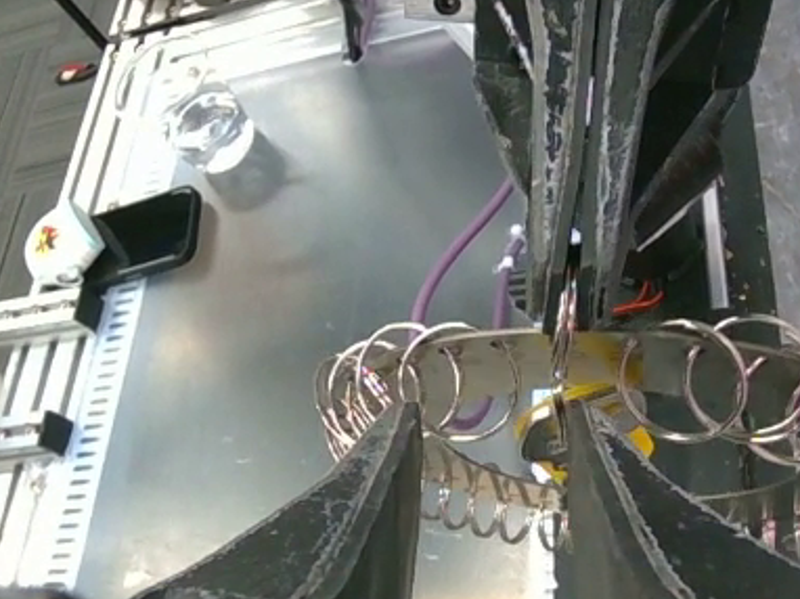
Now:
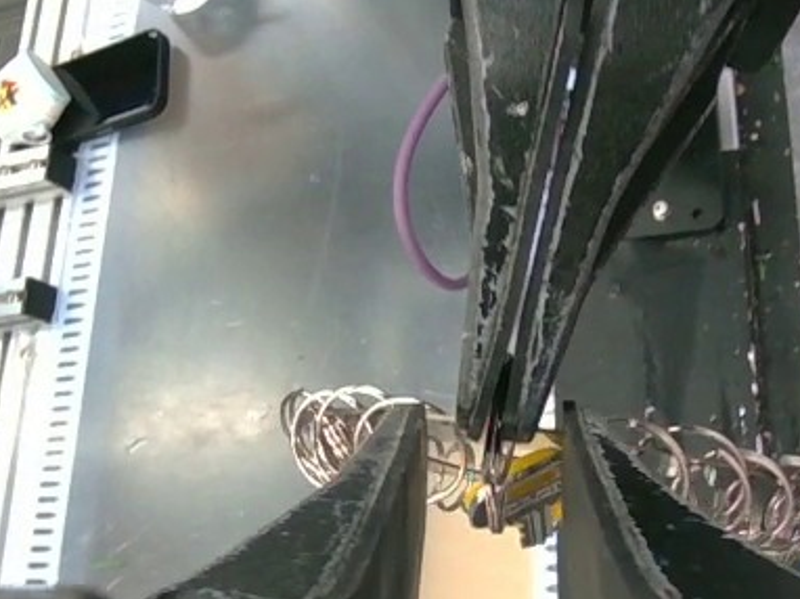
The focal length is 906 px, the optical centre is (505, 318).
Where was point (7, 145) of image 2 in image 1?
[38, 286]
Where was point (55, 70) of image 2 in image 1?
[92, 219]
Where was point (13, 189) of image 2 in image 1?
[40, 327]
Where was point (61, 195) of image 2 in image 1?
[86, 335]
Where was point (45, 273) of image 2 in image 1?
[62, 407]
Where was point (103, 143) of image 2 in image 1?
[131, 287]
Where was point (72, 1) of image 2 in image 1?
[113, 158]
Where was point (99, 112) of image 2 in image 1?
[129, 259]
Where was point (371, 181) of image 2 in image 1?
hidden
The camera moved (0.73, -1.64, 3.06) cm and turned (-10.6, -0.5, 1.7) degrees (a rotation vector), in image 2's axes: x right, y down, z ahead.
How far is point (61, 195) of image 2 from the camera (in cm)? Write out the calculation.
Match in image 1: (86, 335)
Lens distortion: small
With the camera's turn undone = (86, 335) rotated by (10.6, 0.5, -1.7) degrees = (89, 179)
Shift in x = 89 - 61 = 28 px
Pixels from centre = 89 - 505 = -416 px
Depth = (focal length · move right - pixels from centre · move ahead) / shift = (906 · 0.73 - (-416) · 3.06) / 28 = (661.38 - (-1272.96)) / 28 = 1934.34 / 28 = 69.1 cm
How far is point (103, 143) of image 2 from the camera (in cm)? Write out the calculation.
Match in image 1: (131, 287)
Lens distortion: small
With the camera's turn undone = (131, 287) rotated by (10.6, 0.5, -1.7) degrees = (129, 128)
Shift in x = 129 - 103 = 26 px
Pixels from centre = 129 - 505 = -376 px
Depth = (focal length · move right - pixels from centre · move ahead) / shift = (906 · 0.73 - (-376) · 3.06) / 26 = (661.38 - (-1150.56)) / 26 = 1811.94 / 26 = 69.7 cm
